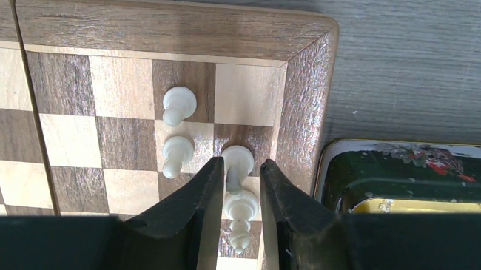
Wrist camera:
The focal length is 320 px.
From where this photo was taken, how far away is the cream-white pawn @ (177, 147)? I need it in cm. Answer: 16.1 cm.
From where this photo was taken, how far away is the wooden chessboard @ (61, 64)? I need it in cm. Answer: 14.8 cm.
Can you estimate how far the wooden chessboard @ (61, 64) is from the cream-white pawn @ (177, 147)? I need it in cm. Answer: 6.6 cm.
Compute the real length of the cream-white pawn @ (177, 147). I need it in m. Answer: 0.020 m.
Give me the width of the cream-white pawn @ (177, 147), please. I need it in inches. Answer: 0.5 in.
